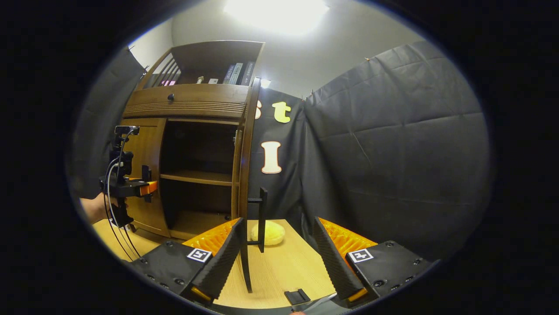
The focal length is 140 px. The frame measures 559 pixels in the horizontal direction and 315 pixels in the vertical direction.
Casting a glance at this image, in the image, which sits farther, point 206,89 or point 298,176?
point 298,176

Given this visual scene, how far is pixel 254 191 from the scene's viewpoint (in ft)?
4.019

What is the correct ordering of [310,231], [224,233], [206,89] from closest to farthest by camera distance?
[224,233] < [206,89] < [310,231]

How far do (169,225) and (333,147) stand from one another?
1.106 metres

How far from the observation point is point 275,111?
136.6 cm

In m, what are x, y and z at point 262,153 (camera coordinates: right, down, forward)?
(-0.168, -0.075, 1.257)

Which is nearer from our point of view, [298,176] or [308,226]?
[308,226]

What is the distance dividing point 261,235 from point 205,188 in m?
0.680

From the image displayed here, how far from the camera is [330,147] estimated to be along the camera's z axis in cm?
97.2

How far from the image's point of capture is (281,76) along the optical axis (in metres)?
1.516

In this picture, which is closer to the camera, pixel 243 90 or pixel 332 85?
pixel 243 90

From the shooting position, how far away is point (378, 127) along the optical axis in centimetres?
62.3

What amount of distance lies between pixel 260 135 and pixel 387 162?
1045 millimetres

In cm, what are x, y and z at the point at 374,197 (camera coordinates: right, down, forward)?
(49.8, 22.5, 61.0)

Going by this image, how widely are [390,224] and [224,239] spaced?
764 millimetres

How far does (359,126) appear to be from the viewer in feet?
2.472

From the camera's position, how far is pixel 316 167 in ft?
3.564

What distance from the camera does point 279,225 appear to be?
0.646 m

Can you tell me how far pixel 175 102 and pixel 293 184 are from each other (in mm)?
1190

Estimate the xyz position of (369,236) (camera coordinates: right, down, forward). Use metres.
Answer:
(0.493, 0.476, 0.568)

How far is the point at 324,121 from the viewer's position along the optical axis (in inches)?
42.61

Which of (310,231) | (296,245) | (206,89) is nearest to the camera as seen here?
(206,89)

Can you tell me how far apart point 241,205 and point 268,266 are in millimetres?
485
